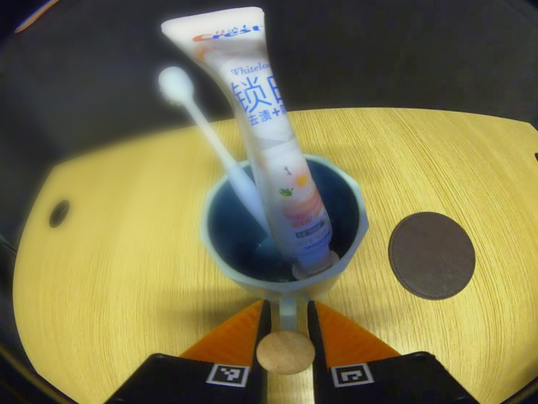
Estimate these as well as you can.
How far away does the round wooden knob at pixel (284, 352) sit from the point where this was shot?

About 7.9 cm

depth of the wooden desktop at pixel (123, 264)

About 22.4 cm

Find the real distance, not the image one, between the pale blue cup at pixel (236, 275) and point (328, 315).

About 6.1 cm

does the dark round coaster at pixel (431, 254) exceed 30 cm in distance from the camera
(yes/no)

No

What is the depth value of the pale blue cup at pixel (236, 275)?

About 10.8 cm

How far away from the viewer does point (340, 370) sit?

About 5.9 cm

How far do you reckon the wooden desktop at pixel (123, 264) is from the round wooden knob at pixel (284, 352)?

About 22.8 cm

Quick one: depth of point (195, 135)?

About 32.6 cm

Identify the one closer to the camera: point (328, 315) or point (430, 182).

Point (328, 315)

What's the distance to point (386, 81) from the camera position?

About 25.4 cm

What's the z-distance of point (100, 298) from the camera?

About 20.1 cm

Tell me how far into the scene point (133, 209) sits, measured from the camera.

About 26.4 cm

